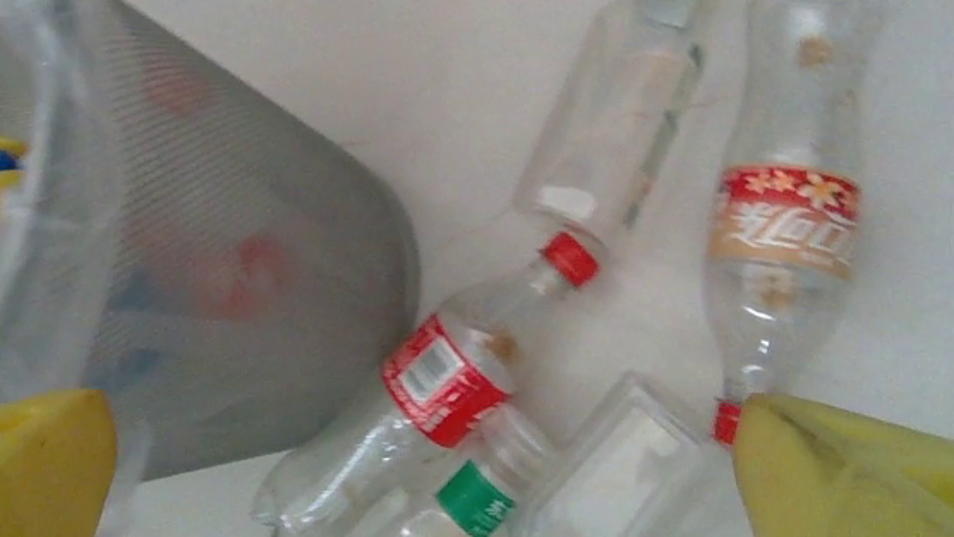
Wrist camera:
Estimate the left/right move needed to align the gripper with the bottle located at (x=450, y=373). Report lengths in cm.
right: 1.5cm
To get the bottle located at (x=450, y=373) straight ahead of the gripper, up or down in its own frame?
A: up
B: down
B
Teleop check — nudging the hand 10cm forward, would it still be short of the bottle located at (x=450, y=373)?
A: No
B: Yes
B
